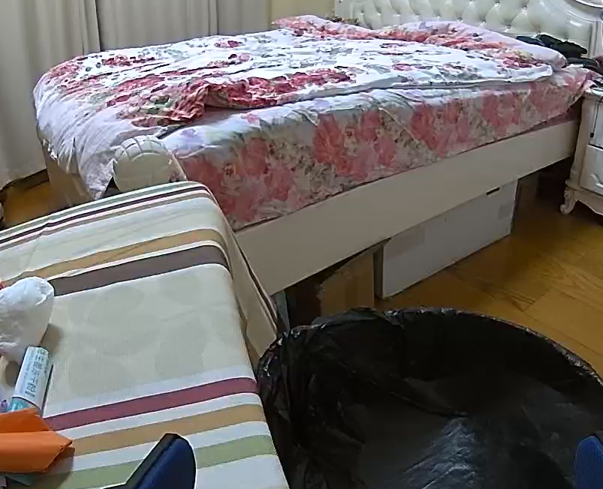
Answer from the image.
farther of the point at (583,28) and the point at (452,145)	The point at (583,28).
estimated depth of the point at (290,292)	43.9 inches.
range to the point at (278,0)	127.7 inches.
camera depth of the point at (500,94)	46.8 inches.
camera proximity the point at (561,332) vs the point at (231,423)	The point at (231,423).
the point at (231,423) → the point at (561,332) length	46.5 inches.
